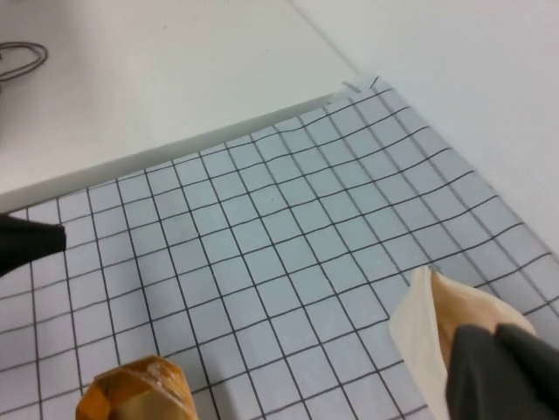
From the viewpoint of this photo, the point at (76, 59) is 0.918 m away.
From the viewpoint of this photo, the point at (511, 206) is 0.688 m away.
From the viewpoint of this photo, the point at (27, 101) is 0.845 m away.
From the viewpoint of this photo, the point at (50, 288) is 0.626 m away.
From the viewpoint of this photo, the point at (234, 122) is 0.809 m away.
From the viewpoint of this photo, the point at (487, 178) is 0.714 m away.
